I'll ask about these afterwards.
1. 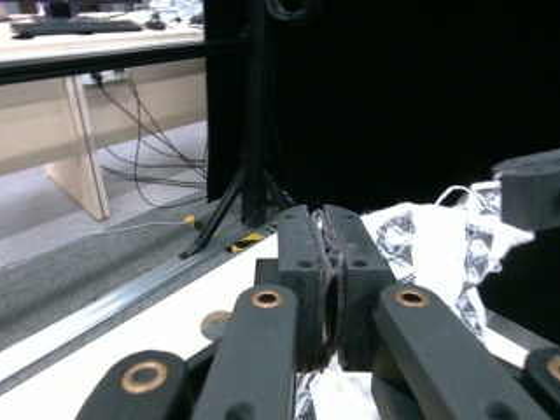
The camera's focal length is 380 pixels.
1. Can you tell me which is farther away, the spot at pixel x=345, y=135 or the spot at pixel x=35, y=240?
The spot at pixel x=35, y=240.
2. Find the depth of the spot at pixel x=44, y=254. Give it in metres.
About 1.43 m.
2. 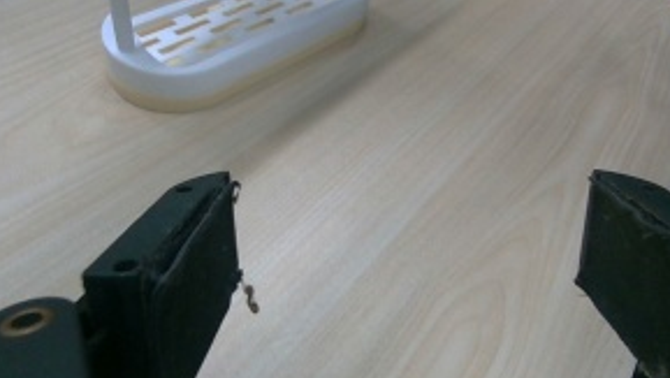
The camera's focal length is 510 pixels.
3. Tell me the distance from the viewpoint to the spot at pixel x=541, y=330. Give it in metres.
About 0.20 m.
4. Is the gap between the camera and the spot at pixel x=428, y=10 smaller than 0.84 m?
Yes.
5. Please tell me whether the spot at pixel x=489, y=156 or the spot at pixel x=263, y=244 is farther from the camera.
The spot at pixel x=489, y=156.
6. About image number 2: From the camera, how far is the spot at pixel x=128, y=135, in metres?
About 0.23 m.
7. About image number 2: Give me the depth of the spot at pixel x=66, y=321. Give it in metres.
About 0.07 m.
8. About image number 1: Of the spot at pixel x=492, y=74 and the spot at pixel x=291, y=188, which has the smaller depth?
The spot at pixel x=492, y=74.
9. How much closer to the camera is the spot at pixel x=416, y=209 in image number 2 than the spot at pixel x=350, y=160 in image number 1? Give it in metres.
1.00 m.
